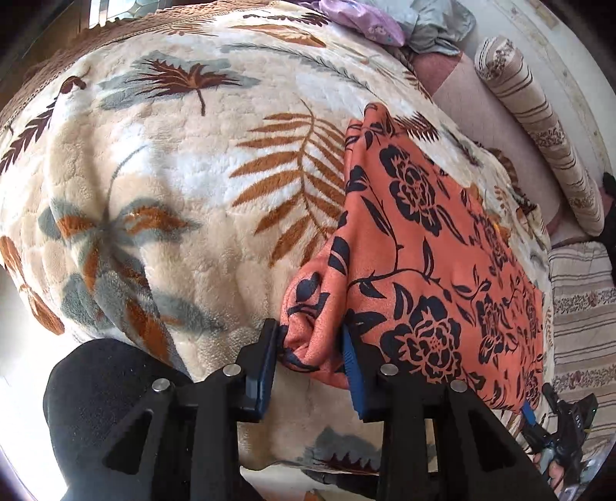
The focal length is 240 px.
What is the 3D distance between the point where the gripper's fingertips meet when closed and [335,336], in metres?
0.034

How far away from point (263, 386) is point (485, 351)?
0.196m

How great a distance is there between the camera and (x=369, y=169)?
0.149m

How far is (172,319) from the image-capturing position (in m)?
0.086

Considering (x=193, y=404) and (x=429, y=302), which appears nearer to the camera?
(x=193, y=404)

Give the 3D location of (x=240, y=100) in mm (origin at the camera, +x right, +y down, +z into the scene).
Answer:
(-55, -135, 155)

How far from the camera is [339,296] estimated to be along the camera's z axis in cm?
10.2

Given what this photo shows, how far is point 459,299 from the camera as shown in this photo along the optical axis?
15.8 cm

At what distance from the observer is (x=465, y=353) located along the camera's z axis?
0.468 feet

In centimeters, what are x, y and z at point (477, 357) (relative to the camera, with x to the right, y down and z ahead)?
(14.2, 7.7, 14.9)

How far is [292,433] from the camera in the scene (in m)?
0.112

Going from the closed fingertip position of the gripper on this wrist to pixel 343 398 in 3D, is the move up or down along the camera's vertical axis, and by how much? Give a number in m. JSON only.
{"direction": "down", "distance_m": 0.045}

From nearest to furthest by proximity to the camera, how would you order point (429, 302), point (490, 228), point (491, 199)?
point (429, 302), point (490, 228), point (491, 199)

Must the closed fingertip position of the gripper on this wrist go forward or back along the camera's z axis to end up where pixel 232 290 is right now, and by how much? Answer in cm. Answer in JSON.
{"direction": "back", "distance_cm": 2.4}

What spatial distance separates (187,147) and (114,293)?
9.6 cm

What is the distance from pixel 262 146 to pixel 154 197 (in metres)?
0.080

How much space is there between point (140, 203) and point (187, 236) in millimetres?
32

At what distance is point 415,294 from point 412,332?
0.94 inches

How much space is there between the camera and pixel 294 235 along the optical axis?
133 millimetres

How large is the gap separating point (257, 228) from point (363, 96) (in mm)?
266

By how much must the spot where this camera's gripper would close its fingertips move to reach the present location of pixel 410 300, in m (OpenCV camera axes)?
(0.062, -0.014, 0.002)

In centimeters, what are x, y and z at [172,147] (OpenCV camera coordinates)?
(-8.4, -7.3, 11.6)

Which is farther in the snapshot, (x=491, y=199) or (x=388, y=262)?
(x=491, y=199)

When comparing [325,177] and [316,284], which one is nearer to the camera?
[316,284]

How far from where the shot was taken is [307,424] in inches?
4.54

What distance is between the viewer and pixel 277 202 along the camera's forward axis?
0.431ft

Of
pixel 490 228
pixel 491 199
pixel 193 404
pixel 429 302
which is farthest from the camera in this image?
pixel 491 199
